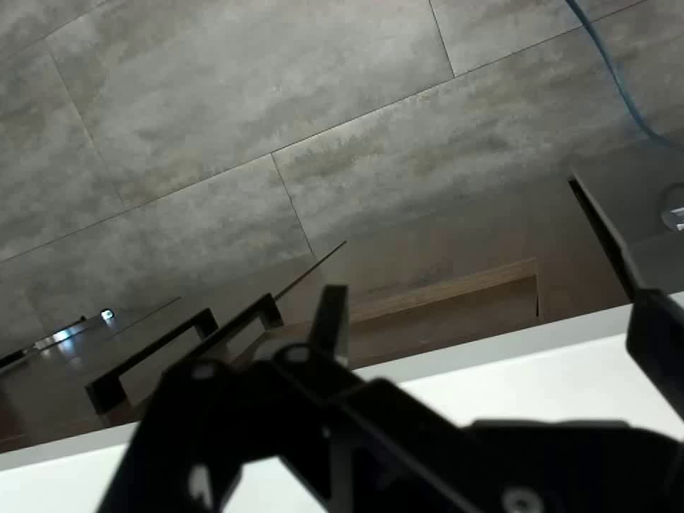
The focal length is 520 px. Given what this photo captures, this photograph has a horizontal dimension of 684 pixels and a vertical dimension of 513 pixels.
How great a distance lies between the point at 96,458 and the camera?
442 millimetres

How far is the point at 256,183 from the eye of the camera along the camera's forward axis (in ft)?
4.21

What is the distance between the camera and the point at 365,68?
1125 millimetres

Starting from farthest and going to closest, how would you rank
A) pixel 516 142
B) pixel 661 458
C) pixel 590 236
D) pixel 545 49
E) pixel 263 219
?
1. pixel 263 219
2. pixel 516 142
3. pixel 545 49
4. pixel 590 236
5. pixel 661 458

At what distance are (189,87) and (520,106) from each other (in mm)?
762

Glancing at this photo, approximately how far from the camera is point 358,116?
1.16 meters

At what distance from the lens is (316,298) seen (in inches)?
29.02

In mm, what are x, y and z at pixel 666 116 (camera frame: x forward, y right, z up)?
(959, 625, 271)

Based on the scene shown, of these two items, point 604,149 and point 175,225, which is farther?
point 175,225

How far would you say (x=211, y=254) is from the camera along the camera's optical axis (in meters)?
1.38

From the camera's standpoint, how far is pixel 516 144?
106.9 cm

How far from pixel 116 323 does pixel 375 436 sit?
1.29 meters

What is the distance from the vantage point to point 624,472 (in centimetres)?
8.1

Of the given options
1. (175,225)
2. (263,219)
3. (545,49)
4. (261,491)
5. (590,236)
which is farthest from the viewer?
(175,225)

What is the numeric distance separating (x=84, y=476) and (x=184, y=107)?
100.8 centimetres

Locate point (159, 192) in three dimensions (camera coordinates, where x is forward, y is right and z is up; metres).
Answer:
(1.378, -0.459, 0.162)

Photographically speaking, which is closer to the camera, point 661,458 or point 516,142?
point 661,458

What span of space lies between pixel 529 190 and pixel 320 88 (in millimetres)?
513

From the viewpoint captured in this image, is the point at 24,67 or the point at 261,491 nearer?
the point at 261,491

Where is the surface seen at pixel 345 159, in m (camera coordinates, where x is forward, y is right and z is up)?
(1.197, 0.009, 0.222)

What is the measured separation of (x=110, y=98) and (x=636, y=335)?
142.5 cm

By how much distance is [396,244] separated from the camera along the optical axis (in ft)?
3.04

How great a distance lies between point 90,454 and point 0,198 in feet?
4.50
